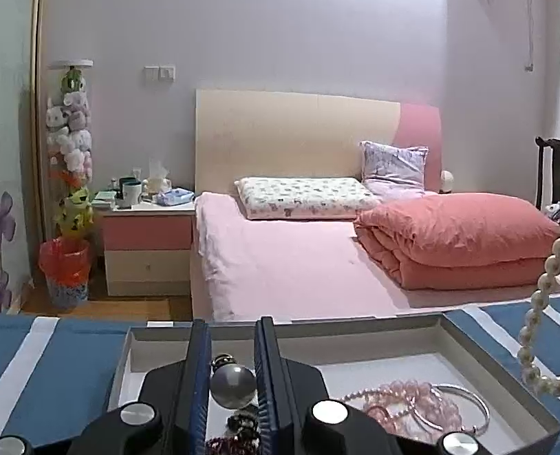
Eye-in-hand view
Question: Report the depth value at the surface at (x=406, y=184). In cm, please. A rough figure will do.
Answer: 237

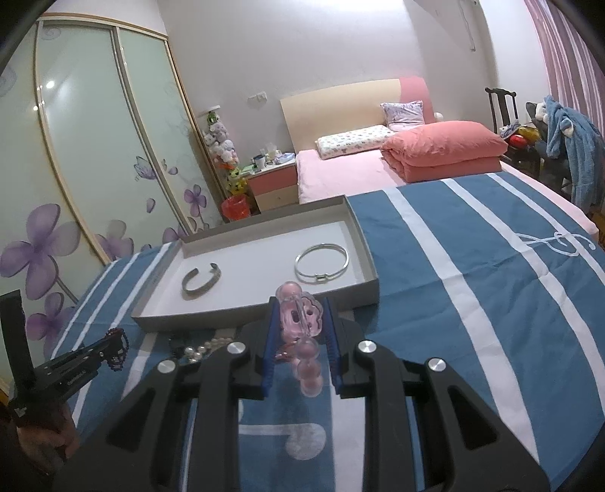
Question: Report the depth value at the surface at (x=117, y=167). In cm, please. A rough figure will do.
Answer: 102

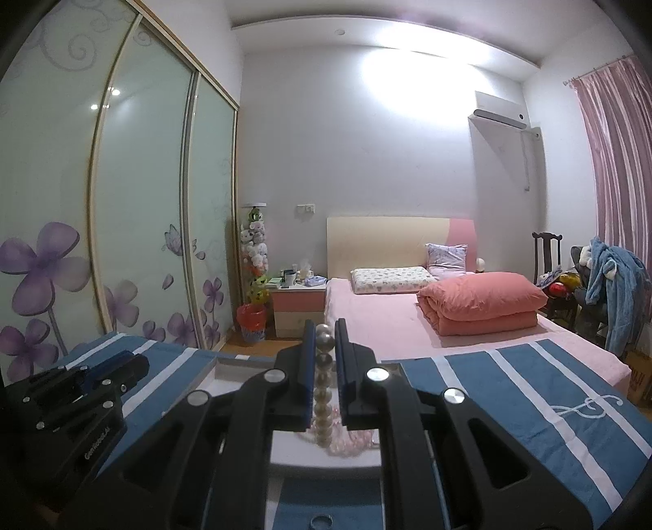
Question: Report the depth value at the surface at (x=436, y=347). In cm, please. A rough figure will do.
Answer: 106

